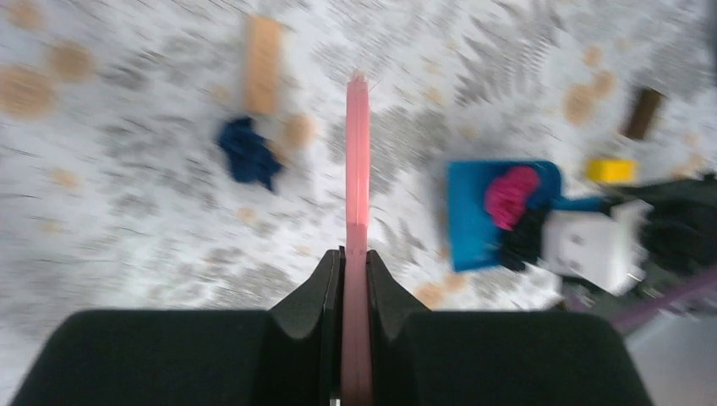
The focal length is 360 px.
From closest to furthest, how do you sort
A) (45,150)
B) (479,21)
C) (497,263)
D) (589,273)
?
(589,273) < (45,150) < (479,21) < (497,263)

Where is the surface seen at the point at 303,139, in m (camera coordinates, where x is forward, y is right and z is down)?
(0.338, -0.052, -0.063)

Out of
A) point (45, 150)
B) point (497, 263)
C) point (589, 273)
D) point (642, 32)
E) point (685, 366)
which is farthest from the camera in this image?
point (685, 366)

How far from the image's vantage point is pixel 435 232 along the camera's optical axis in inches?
16.02

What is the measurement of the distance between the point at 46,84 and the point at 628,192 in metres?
0.459

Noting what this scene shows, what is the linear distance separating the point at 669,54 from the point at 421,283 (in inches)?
16.83

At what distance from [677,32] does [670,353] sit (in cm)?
50.4

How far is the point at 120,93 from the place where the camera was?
285mm

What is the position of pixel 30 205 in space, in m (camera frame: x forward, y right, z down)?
(0.283, -0.260, -0.001)

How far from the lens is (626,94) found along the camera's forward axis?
447 millimetres

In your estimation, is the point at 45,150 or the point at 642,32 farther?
the point at 642,32

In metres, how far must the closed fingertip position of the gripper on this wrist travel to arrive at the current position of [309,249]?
0.222

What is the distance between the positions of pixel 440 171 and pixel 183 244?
10.38 inches

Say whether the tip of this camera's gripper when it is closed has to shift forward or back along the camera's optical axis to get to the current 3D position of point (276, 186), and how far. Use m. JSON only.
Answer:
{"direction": "forward", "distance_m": 0.190}

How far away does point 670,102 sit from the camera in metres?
0.475

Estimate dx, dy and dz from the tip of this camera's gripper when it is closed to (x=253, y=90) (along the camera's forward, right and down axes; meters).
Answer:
(0.154, -0.087, -0.116)

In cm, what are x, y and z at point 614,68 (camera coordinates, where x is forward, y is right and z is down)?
(43.2, 30.5, -16.7)

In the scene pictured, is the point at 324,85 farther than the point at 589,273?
Yes

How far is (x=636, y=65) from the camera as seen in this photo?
0.442 meters

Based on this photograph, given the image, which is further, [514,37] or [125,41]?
[514,37]

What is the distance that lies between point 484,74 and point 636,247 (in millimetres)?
219

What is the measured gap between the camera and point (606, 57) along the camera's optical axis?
42.5cm

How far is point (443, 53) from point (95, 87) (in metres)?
0.305

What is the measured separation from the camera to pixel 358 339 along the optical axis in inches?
3.70

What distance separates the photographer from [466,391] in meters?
0.030

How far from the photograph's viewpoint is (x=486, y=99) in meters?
0.388

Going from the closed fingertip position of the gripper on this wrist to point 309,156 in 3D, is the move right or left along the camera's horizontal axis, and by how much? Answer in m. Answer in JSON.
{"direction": "left", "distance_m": 0.045}
